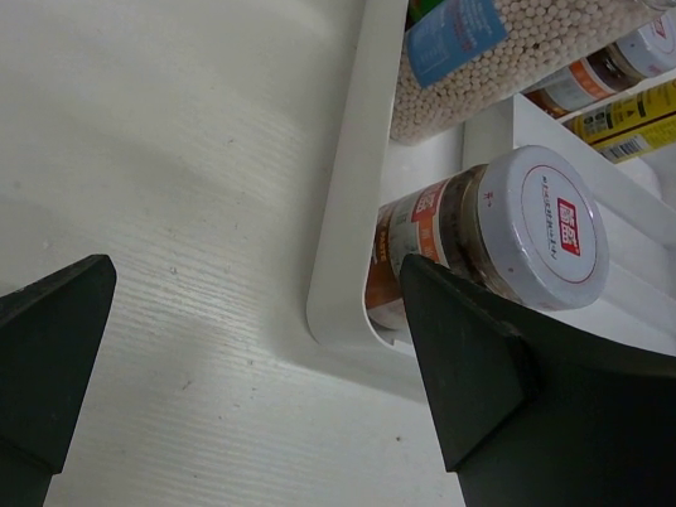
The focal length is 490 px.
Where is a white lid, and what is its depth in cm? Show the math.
Pixel: (553, 260)
Opposite edges: (516, 151), (568, 307)
Apparent span = √((568 - 516)² + (307 - 151)²) = 164 px
Actual span ≈ 5.8 cm
Depth = focal length · actual span / apparent span = 490 · 5.8 / 164 = 17.3 cm
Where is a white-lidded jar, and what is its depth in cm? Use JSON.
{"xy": [513, 223], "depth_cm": 16.5}
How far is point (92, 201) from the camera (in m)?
0.19
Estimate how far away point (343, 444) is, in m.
0.22
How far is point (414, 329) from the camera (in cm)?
13.8
